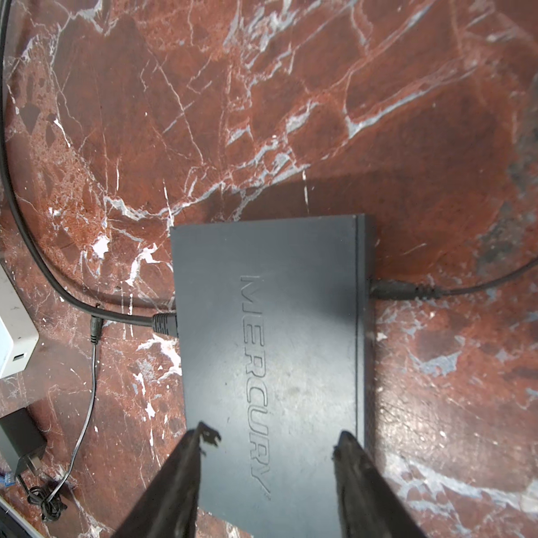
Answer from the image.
> If you counted objects on each side of the photo's vertical midline, which side's count, right or left, would include the black adapter block at (19, 437)?
left
> If the gripper were directly over the black adapter block at (19, 437) but should be over the dark grey slab at (273, 354), which way should it shift to correct the error, right or left?
right
> Which direction should the dark grey slab at (273, 354) be nudged, left or right, to bring it sideways toward the plug at (96, 326) in the picture?
left
> After exchanging the positions of the black adapter block at (19, 437) and the dark grey slab at (273, 354), would the camera see the dark grey slab at (273, 354) as the more distant of the two?
yes
> For the plug at (96, 326) to switch to the other side of the gripper, must it move left or right in the camera's view?
right
